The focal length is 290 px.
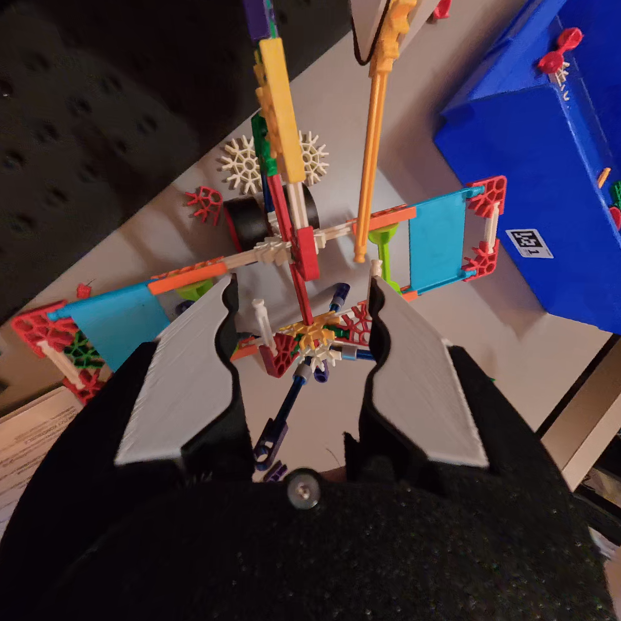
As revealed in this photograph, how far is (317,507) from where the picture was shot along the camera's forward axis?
0.05m

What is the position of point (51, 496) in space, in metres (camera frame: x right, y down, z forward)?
(-0.048, 0.034, 0.053)

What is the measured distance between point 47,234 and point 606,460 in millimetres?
2320

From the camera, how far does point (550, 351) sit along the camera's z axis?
1.234ft

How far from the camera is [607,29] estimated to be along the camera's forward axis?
0.26 m

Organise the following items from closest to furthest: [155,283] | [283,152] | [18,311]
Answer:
[283,152] → [155,283] → [18,311]

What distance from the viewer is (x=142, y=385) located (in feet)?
0.25

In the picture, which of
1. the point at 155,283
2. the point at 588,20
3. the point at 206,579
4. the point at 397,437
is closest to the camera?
the point at 206,579

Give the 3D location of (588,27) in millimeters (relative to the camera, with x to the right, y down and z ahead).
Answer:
(262, -267, 270)

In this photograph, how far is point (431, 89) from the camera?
9.66 inches

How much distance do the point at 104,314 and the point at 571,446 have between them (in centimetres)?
60.8

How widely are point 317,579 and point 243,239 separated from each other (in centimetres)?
16.8

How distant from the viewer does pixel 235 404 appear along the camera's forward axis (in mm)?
71

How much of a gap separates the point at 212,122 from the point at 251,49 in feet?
0.17

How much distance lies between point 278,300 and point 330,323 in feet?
0.23

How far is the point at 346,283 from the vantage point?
25.1cm

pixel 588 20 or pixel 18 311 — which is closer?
pixel 18 311

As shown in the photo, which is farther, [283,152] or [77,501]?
[283,152]

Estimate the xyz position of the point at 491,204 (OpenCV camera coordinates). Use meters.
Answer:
(0.109, -0.064, 0.173)

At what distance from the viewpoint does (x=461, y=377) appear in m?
0.08

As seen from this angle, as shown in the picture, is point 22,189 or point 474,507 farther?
point 22,189

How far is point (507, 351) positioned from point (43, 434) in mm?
436

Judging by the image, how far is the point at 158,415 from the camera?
6.8 cm
